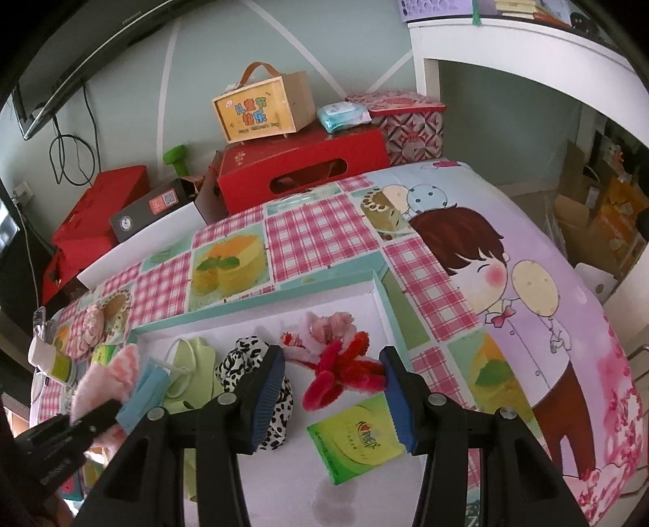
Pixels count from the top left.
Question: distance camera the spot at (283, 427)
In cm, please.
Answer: Approx. 15.0 cm

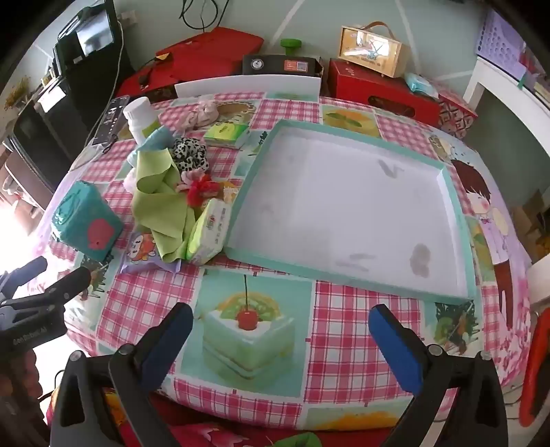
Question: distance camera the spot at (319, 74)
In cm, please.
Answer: Approx. 39.9 cm

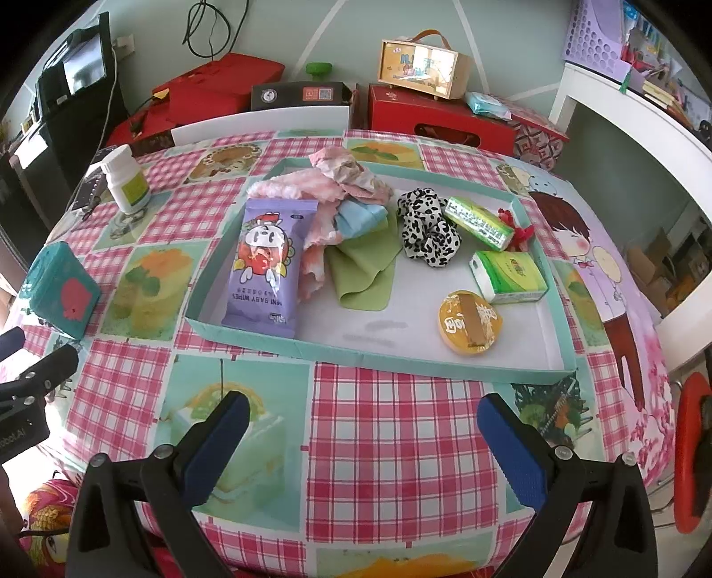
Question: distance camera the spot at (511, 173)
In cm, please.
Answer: Approx. 36.9 cm

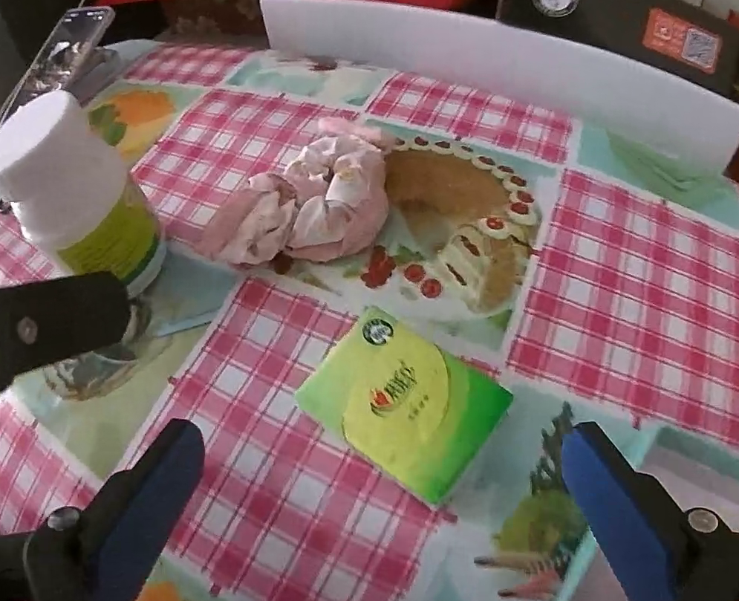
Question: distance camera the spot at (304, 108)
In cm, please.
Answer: Approx. 26.9 cm

